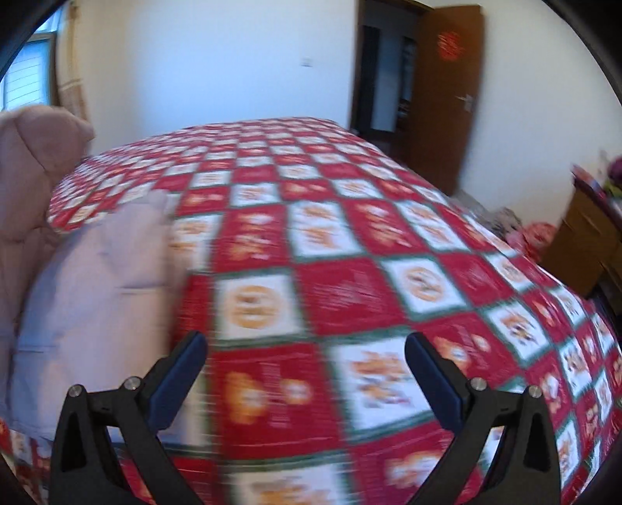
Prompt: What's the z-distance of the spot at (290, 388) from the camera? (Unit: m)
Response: Approximately 0.170 m.

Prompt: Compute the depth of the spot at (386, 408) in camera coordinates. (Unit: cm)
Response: 15.9 cm from the camera.

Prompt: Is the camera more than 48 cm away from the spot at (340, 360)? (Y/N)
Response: N

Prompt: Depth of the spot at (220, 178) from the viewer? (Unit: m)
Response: About 0.462 m.

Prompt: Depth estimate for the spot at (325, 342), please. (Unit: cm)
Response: It's 20.3 cm away.

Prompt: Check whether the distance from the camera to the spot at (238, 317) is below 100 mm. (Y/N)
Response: N

